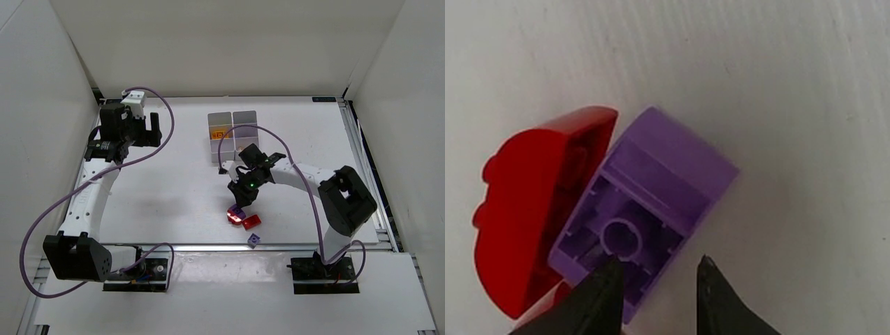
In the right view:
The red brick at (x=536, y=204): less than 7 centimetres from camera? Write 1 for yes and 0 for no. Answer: 0
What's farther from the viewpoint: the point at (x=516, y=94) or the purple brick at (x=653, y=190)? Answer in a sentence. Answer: The more distant is the point at (x=516, y=94).
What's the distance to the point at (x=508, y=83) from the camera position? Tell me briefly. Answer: Roughly 18.4 centimetres from the viewpoint.
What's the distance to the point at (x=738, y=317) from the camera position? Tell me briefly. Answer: Approximately 9.9 centimetres.
